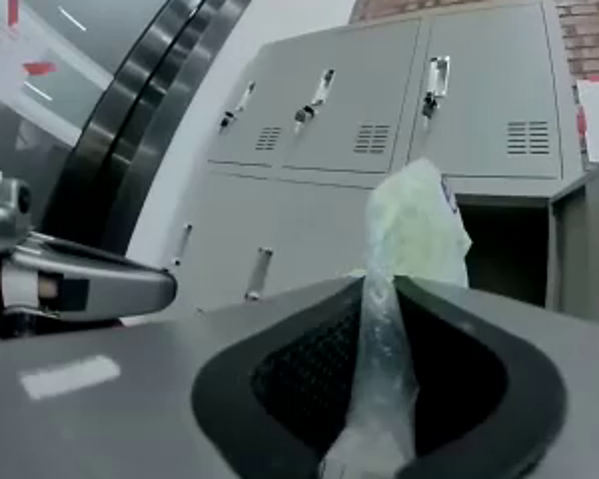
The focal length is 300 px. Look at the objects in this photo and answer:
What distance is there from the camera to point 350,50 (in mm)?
636

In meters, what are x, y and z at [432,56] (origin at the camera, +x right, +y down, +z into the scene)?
(0.260, -0.366, 0.494)

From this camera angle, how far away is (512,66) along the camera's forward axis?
0.386 metres

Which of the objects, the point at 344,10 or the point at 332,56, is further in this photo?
the point at 344,10

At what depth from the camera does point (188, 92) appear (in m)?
0.796

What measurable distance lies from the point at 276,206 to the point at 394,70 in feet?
1.265

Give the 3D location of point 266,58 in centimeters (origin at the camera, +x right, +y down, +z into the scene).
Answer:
(-13.0, -53.6, 83.9)

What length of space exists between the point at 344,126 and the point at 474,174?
293 millimetres

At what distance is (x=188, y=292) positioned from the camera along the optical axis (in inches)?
29.90

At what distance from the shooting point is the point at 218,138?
2.796 feet

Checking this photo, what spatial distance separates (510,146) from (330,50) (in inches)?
20.99

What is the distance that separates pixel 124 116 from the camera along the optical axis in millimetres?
863

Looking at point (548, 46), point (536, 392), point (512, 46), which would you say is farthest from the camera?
point (512, 46)

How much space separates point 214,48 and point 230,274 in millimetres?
638

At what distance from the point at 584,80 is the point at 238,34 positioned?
1159 mm

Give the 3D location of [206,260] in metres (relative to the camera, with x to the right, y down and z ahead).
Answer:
(-0.212, 0.052, 0.745)

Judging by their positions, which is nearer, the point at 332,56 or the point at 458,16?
the point at 458,16

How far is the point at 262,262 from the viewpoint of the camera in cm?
64.1

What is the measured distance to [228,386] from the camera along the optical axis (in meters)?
0.060

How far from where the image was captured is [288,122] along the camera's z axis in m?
0.696

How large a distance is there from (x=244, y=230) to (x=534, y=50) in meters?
0.703

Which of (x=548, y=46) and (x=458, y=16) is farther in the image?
(x=458, y=16)

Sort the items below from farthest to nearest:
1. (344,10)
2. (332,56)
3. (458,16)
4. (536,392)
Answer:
(344,10) > (332,56) > (458,16) > (536,392)
